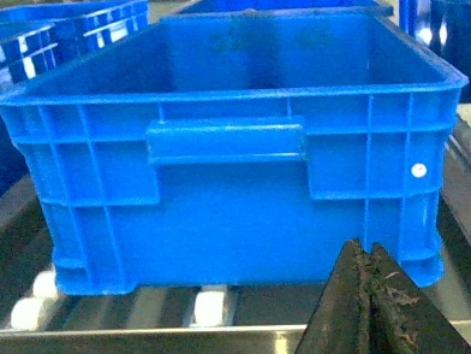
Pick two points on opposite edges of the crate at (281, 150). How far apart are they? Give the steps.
Actual span ≈ 29.4 cm
Edges: (26, 158), (442, 146)
Span in the image = √((442 - 26)² + (158 - 146)²) = 416 px
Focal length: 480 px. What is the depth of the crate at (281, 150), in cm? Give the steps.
Depth = focal length · actual span / span in the image = 480 · 29.4 / 416 = 33.9 cm
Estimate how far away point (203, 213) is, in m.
0.35
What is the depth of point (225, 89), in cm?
72.7
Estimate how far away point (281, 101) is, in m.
0.31
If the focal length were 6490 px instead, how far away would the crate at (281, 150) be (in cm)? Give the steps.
Depth = focal length · actual span / span in the image = 6490 · 29.4 / 416 = 458.7 cm
